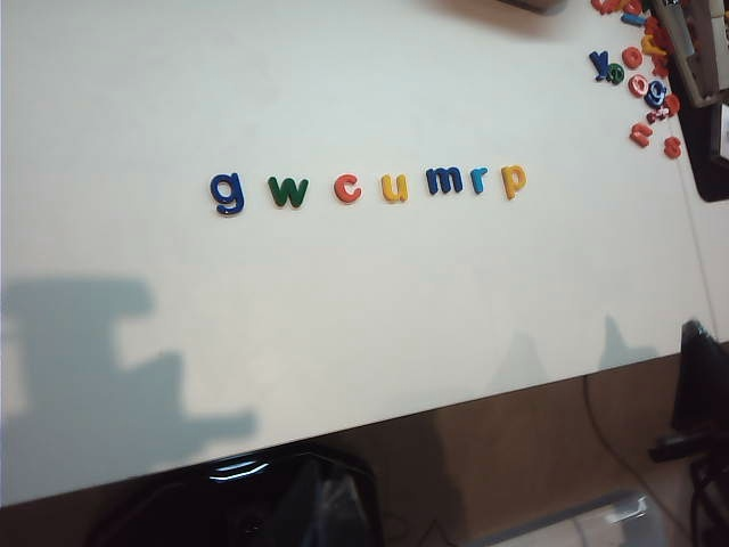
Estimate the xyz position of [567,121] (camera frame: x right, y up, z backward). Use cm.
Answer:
(20.4, 16.2, -54.7)

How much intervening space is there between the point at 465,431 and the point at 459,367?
2.419 ft

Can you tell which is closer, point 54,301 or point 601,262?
point 54,301

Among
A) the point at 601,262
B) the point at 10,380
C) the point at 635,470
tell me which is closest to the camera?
the point at 10,380

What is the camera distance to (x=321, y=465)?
102.4cm

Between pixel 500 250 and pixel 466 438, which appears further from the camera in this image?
pixel 466 438

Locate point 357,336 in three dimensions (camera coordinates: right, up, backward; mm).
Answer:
(-14, -52, -432)

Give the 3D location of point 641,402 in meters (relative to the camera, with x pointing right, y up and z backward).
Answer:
(0.679, -0.325, -1.320)

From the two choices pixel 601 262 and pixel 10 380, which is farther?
pixel 601 262

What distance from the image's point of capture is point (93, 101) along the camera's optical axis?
0.389 meters

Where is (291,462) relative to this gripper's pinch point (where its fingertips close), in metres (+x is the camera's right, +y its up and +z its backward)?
(-0.142, -0.303, -0.849)

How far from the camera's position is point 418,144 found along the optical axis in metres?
0.481

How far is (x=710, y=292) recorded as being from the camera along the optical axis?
58.3 cm

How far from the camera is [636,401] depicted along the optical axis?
131.5 cm

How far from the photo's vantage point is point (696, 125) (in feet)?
2.012

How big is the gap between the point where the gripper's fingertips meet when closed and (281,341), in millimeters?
321

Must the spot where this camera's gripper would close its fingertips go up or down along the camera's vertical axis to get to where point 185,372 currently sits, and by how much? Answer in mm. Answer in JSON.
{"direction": "down", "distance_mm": 34}

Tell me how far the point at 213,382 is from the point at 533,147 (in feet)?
1.240

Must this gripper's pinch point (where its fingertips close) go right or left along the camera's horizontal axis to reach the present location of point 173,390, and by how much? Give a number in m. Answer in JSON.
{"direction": "left", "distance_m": 0.136}

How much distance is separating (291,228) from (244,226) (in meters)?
0.037

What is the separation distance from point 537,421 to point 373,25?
0.996m

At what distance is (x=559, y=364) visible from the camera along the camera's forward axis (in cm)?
49.9

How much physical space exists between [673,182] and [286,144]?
1.442ft

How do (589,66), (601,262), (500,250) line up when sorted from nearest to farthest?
(500,250) → (601,262) → (589,66)

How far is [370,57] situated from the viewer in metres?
0.477

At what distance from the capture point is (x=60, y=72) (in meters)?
0.384

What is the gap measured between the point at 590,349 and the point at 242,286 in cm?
34.2
